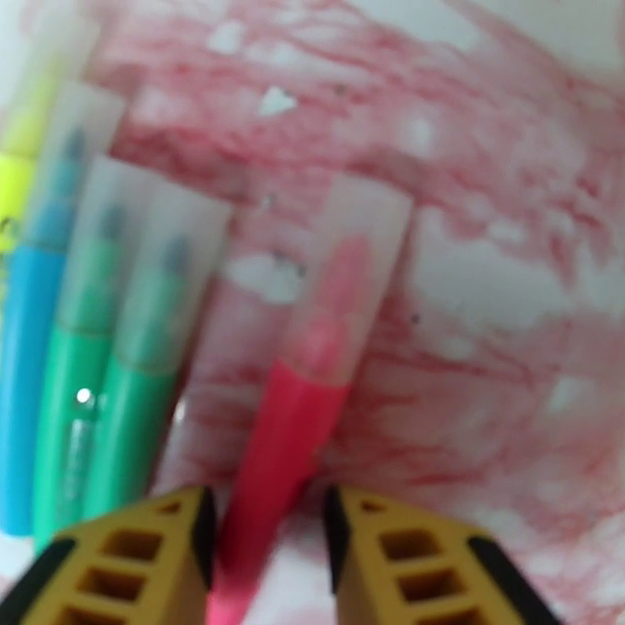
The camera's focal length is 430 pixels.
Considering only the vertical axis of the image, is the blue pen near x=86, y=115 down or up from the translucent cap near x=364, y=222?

up

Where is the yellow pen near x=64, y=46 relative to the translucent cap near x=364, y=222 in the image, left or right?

left

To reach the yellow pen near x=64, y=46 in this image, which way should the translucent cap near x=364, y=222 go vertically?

up

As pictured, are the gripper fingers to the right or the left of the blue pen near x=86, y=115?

right

